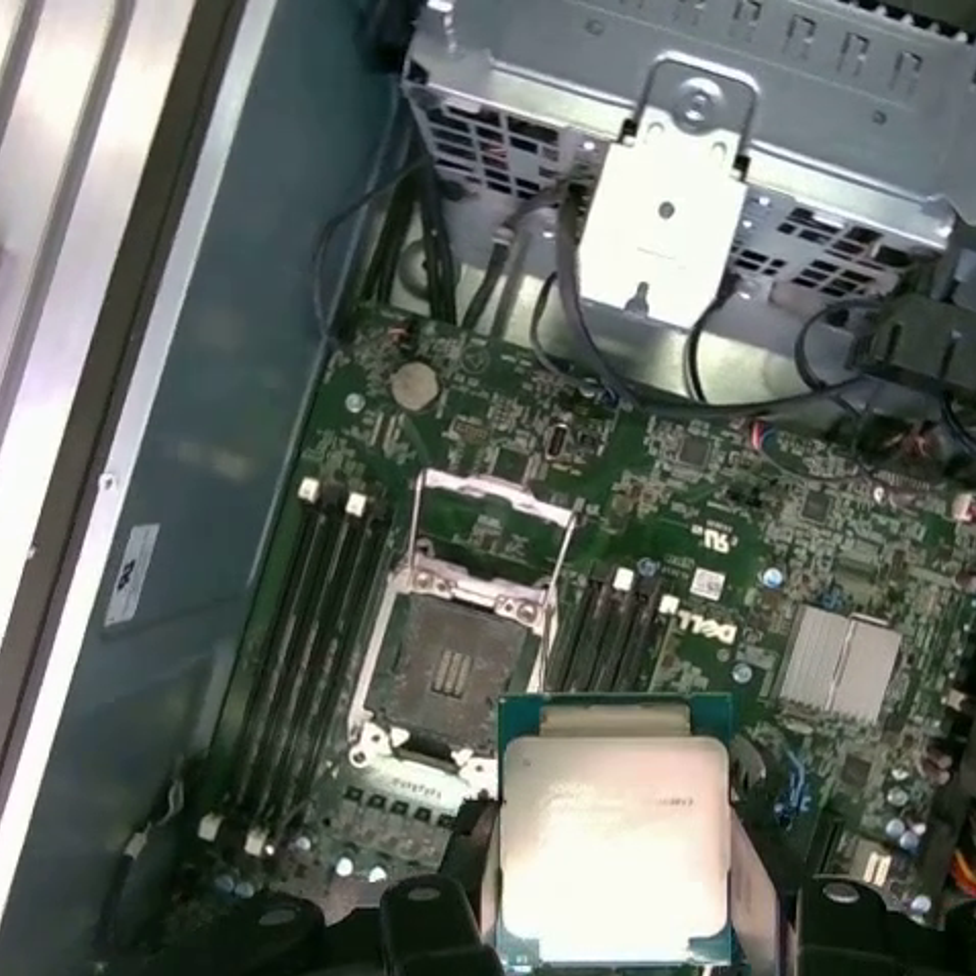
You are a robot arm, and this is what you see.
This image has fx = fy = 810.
Please compare the perforated steel drive cage and the ribbed silver heatsink and say which is nearer to the camera.
Answer: The perforated steel drive cage
Grasp planning: width of the ribbed silver heatsink?
Answer: 45 mm
The ribbed silver heatsink at pixel column 840, row 662 and the perforated steel drive cage at pixel column 797, row 121: distance?
Answer: 215 mm
